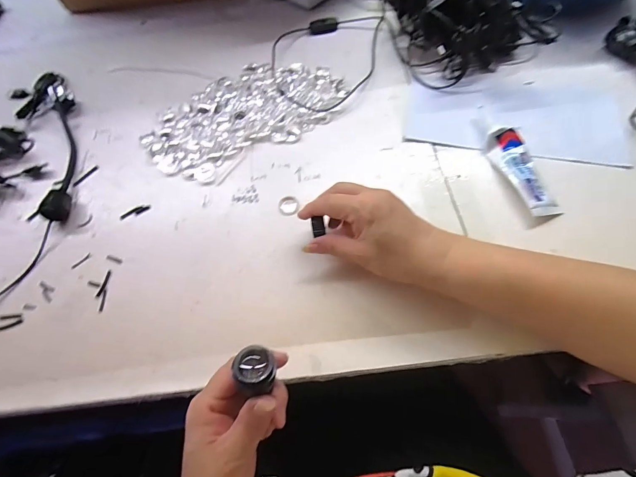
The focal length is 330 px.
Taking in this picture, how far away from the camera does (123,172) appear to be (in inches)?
15.81

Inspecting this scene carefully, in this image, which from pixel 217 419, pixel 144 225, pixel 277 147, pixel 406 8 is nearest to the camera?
pixel 217 419

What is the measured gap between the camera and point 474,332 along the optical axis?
0.983ft

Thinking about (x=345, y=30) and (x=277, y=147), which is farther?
(x=345, y=30)

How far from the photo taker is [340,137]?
410 mm

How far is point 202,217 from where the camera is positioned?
1.211 feet

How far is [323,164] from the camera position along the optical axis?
0.39 m

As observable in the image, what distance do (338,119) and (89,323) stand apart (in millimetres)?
357

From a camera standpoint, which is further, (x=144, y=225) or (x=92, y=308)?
(x=144, y=225)

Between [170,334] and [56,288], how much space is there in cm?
14.4

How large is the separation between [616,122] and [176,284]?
520 millimetres

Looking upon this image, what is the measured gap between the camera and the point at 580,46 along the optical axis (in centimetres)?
45.2

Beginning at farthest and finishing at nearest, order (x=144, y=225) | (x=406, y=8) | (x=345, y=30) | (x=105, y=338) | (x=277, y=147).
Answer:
1. (x=345, y=30)
2. (x=406, y=8)
3. (x=277, y=147)
4. (x=144, y=225)
5. (x=105, y=338)

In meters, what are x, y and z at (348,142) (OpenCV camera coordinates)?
(0.037, -0.119, 0.407)

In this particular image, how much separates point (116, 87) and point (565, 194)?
580 mm

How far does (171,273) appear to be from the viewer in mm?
338

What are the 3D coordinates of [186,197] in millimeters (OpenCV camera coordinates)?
(-151, -47, 378)

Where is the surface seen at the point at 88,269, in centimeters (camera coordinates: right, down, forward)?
(-24.5, 3.2, 34.8)

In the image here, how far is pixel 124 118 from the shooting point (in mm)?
443

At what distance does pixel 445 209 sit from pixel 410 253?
116 millimetres

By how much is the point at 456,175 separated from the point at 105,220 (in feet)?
1.31

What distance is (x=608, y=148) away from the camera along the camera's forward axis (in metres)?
0.38
